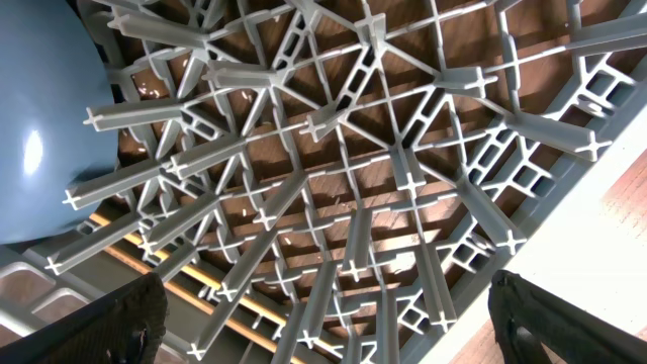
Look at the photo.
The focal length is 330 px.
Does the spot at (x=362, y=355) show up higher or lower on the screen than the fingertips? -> Lower.
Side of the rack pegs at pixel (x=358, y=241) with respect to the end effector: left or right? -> Right.
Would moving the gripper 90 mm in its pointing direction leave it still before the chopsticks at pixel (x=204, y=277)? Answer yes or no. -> Yes.
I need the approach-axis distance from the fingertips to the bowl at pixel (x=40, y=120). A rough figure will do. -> 10 cm.
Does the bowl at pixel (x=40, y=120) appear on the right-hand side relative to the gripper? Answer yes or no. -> No.
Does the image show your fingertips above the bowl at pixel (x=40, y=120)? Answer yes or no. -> No.
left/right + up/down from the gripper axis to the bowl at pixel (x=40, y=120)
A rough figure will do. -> Left 15 cm, up 3 cm.
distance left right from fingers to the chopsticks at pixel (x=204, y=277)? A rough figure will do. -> Left 10 cm.
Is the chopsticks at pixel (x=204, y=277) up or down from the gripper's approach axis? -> Down.
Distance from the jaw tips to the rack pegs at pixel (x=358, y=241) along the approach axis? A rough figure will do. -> 11 cm.
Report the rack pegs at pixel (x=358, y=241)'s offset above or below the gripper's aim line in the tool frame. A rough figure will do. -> Down 6 cm.
